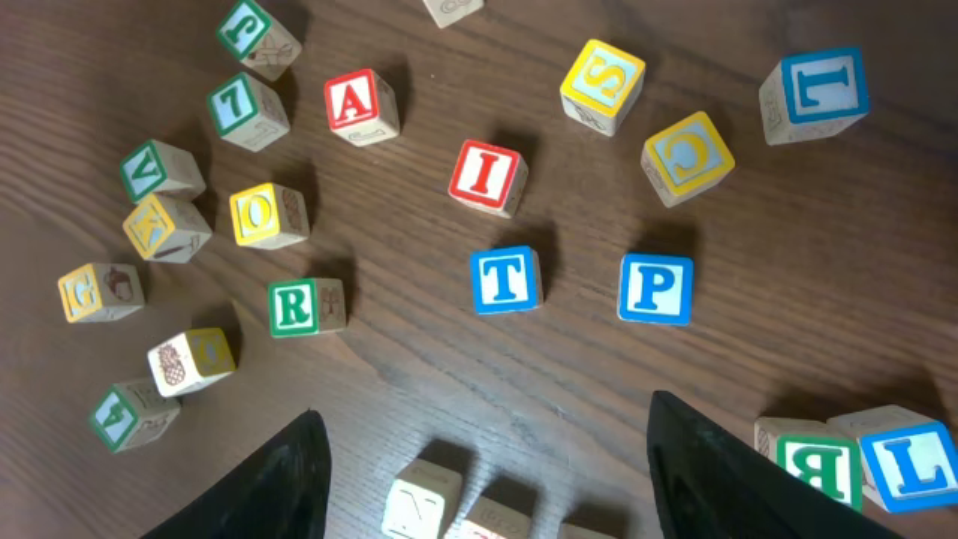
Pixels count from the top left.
Q: fingertip offset to the yellow-faced cube located at <686, 156> in gripper frame (millimetres)? Positive means right and down and forward. +93, -27, +145
Give the lateral move that would center the gripper on the green-edged cube located at <307, 300>. Use millimetres. Count right as positive. -90
How far is the green-edged cube located at <307, 300> beyond where the jaws currently end, along the gripper axis (millimetres)? 156
